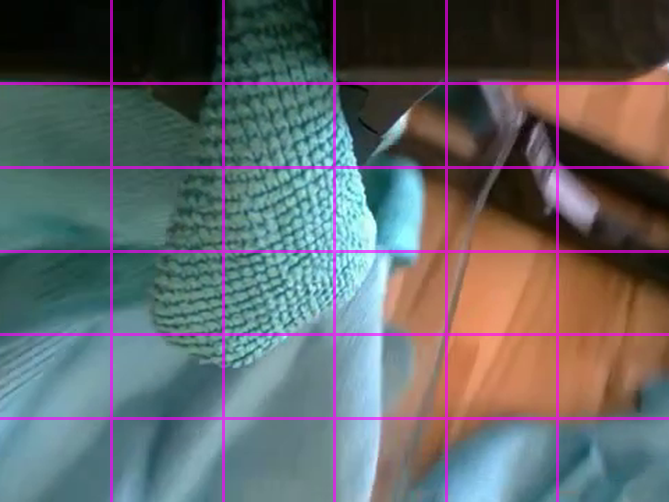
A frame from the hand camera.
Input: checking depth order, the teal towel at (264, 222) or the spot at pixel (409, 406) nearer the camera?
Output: The teal towel at (264, 222)
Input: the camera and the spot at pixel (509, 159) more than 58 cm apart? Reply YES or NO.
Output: NO
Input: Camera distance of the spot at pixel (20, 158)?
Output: 11.9 cm
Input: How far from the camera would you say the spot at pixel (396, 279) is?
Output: 26.4 cm
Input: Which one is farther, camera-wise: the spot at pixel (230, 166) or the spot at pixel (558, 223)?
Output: The spot at pixel (558, 223)
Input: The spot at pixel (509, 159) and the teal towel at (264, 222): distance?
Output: 20.2 cm
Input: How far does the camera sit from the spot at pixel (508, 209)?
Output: 27.8 cm
